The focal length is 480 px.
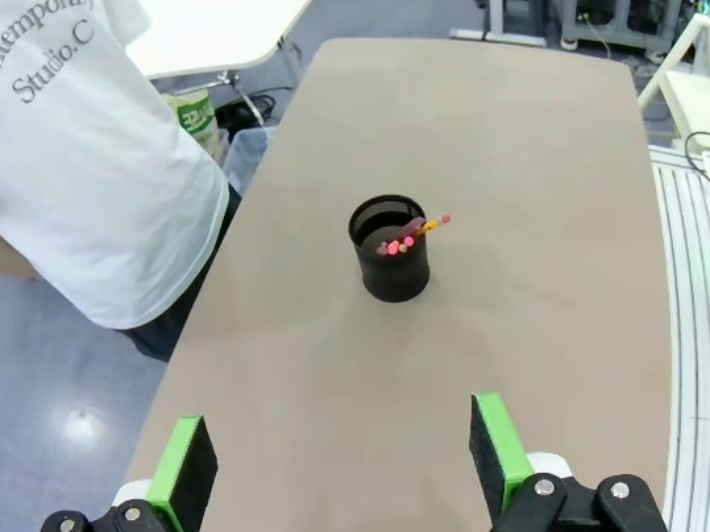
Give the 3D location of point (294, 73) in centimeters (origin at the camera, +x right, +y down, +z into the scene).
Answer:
(-17.0, -55.7, 129.6)

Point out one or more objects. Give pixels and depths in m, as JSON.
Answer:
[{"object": "holder", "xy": [394, 278], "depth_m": 0.518}]

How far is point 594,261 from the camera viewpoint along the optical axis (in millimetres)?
549

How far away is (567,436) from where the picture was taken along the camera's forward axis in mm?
447

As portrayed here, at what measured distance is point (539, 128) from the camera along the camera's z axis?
2.235ft

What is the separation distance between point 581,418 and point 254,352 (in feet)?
1.26

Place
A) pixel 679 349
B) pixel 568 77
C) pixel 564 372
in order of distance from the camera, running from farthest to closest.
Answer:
1. pixel 568 77
2. pixel 679 349
3. pixel 564 372

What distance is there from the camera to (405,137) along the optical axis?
0.71m

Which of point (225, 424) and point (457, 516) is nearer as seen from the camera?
point (457, 516)

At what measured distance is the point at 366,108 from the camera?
0.76 metres

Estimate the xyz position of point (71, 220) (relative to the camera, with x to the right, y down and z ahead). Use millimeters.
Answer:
(-389, -66, 578)

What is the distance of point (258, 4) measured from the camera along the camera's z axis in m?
1.07

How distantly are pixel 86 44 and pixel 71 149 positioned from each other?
14.6cm

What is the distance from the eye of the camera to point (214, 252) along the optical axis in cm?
83.3

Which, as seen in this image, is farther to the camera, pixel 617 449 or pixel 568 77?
pixel 568 77

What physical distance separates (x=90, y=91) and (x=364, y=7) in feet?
8.89

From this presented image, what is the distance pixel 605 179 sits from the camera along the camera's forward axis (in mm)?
612

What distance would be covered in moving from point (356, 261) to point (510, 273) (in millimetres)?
193
